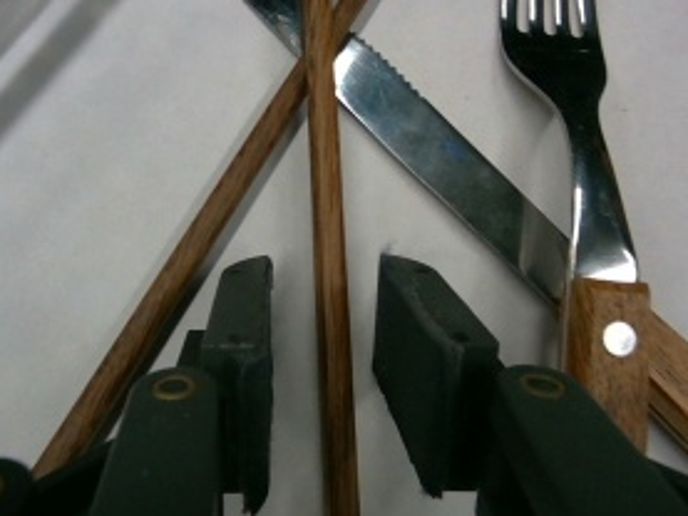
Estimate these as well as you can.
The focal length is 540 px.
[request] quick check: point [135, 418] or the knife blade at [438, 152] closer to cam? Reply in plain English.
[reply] Pretty sure it's point [135, 418].
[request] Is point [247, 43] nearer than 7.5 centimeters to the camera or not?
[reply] no
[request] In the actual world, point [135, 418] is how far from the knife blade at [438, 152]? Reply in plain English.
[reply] 8.7 centimeters
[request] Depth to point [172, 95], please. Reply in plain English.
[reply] Around 11.7 centimeters.
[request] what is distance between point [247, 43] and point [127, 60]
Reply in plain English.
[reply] My estimate is 2.8 centimeters.
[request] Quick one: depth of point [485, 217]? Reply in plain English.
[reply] 12.0 centimeters, roughly.
